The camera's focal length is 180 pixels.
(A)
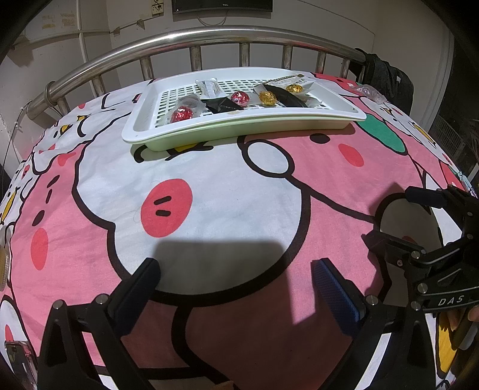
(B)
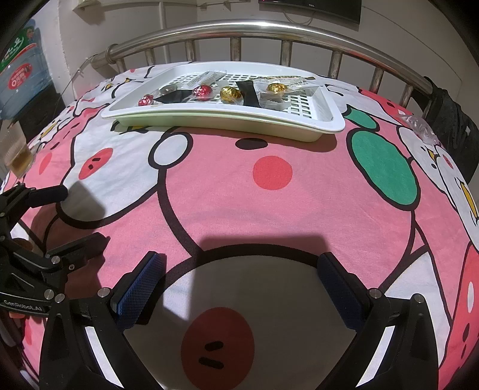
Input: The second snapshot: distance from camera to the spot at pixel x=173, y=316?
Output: around 9.0cm
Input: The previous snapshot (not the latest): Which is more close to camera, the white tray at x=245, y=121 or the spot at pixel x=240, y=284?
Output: the spot at pixel x=240, y=284
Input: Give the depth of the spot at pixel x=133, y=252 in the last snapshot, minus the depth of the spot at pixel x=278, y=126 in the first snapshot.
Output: -7.5cm
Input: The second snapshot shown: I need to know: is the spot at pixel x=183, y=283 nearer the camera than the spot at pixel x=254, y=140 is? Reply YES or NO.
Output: YES
